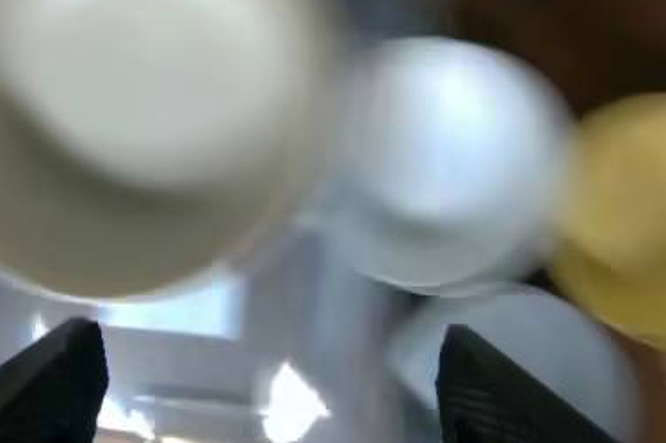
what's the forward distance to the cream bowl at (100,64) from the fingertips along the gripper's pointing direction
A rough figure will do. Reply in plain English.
Along the tool axis, the cream bowl at (100,64) sits beyond the tool tip by 20cm.
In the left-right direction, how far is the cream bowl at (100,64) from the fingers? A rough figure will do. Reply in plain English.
The lateral offset of the cream bowl at (100,64) from the gripper fingertips is 8cm to the left.
